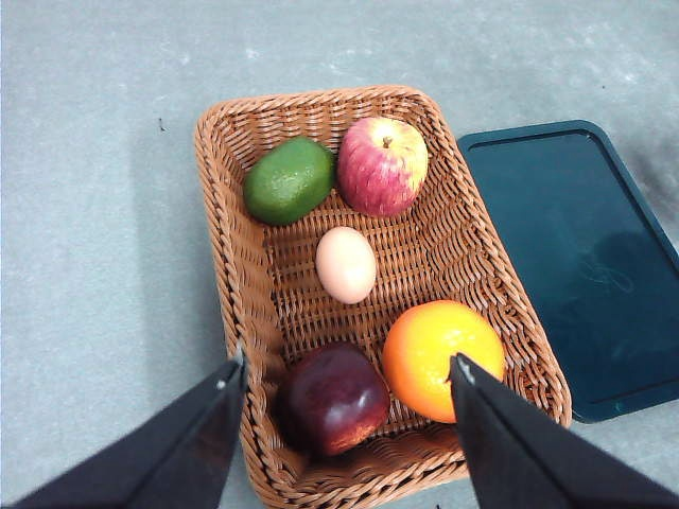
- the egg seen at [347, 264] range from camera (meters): 0.34
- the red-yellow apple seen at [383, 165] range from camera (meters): 0.35
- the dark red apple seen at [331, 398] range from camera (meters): 0.28
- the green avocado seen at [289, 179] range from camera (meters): 0.35
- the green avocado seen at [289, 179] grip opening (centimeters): 5
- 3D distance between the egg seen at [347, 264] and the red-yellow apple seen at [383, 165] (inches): 3
